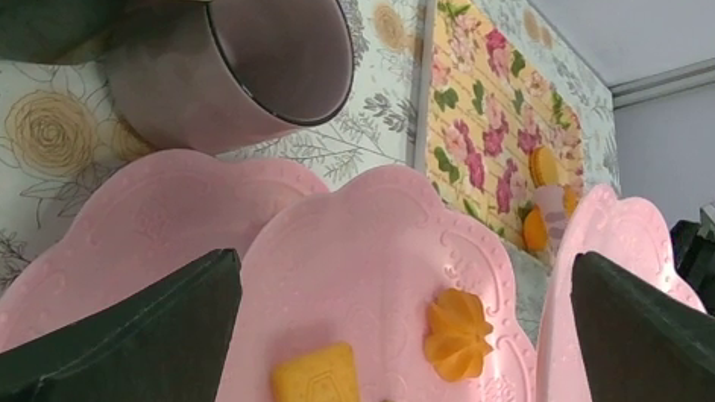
Q1. If the yellow biscuit located at (316, 381) slides left in the image, does the sideways gap between it and the orange sweet located at (454, 348) get smaller?
A: no
B: yes
A1. A

Q2. From the camera's perspective, is 'to the left of the orange sweet located at (454, 348)' a wrong description of where the yellow biscuit located at (316, 381) is?
A: no
B: yes
A2. A

